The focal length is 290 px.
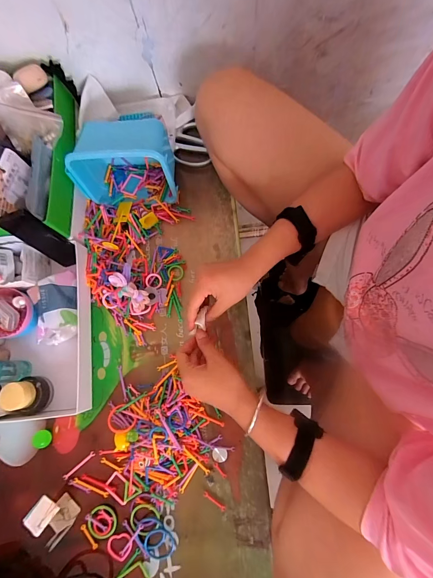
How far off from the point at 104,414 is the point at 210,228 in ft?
1.272

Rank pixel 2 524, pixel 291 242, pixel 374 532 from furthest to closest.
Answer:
pixel 2 524 → pixel 291 242 → pixel 374 532

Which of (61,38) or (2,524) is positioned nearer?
(61,38)

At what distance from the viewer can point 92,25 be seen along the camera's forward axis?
1.566 ft

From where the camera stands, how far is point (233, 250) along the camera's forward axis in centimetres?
55.0

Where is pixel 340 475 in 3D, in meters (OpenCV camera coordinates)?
(0.137, 0.206, 0.305)

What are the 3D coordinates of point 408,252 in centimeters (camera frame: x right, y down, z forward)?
(19.0, -3.6, 28.1)

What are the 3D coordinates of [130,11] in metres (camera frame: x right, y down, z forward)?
(-0.129, -0.419, 0.466)

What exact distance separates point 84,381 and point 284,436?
0.358 metres

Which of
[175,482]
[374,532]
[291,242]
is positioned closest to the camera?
[374,532]

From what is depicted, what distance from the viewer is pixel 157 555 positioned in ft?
1.438

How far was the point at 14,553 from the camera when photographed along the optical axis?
51.1 cm

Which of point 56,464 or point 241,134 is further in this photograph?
point 56,464

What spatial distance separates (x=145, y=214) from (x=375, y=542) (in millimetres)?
572

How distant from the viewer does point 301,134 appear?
450mm

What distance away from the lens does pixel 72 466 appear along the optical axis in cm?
48.5

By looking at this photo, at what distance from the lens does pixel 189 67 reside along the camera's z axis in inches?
22.07

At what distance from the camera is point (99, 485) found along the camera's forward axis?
1.552 feet

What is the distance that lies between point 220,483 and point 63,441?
282mm

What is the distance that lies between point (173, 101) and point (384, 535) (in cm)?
75.0

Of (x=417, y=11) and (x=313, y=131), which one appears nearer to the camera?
(x=313, y=131)

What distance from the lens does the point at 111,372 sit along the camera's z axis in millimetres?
524

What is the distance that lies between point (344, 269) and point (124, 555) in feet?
1.884
